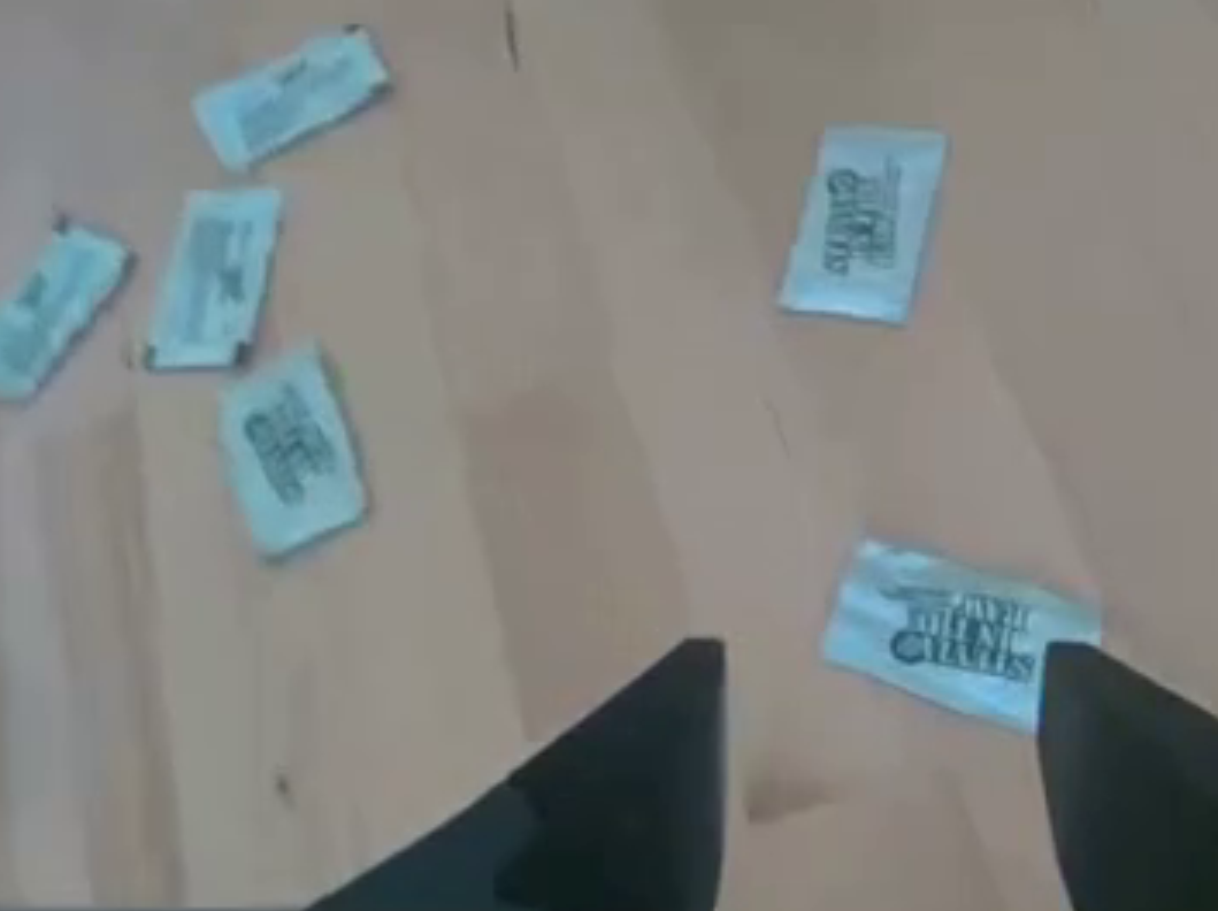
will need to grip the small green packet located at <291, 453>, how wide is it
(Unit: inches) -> 1.3 inches.
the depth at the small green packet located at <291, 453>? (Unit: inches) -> 12.2 inches.
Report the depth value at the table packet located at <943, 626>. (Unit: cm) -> 26.7 centimetres.
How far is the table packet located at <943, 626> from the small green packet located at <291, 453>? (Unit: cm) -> 18.4 centimetres.
